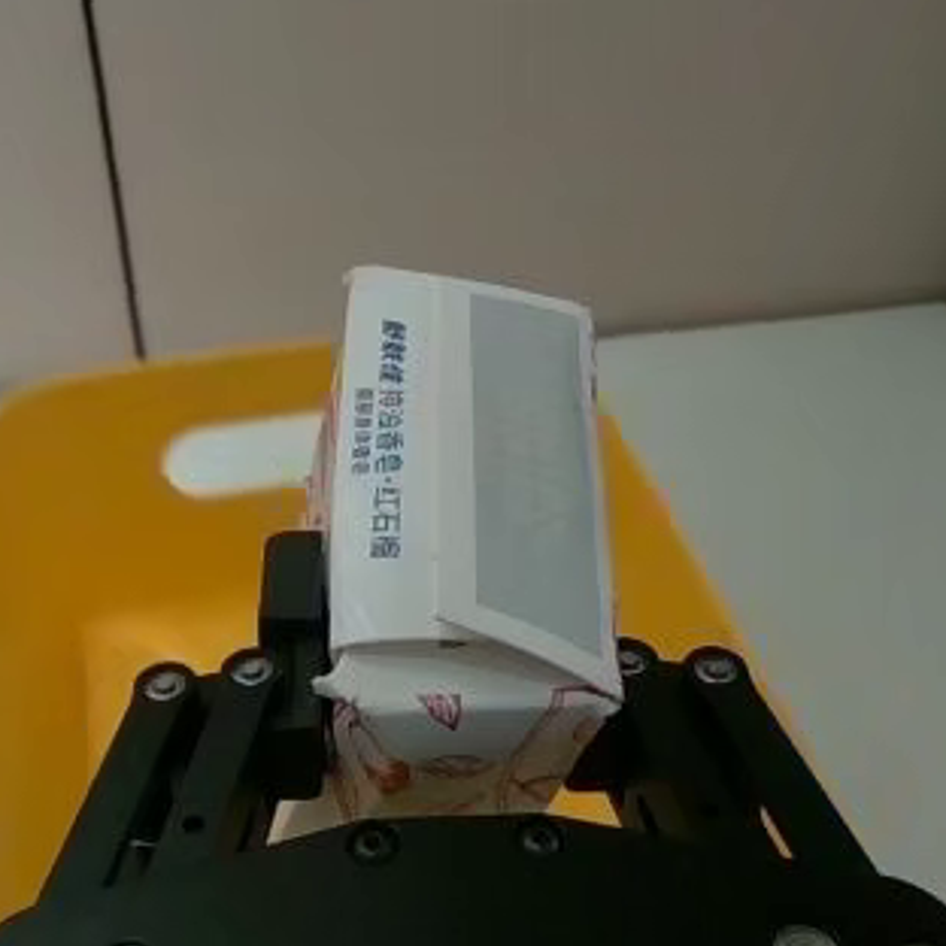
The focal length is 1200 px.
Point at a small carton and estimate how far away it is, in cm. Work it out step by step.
Pixel: (471, 683)
Opposite edges: (327, 550), (608, 570)
Span in pixels = √((608 - 327)² + (570 - 550)²) = 282 px
Actual span ≈ 3.5 cm
Distance from the camera = focal length · actual span / span in pixels = 1200 · 3.5 / 282 = 14.9 cm
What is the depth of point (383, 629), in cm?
14.1
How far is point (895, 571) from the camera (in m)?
0.47
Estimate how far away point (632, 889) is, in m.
0.11
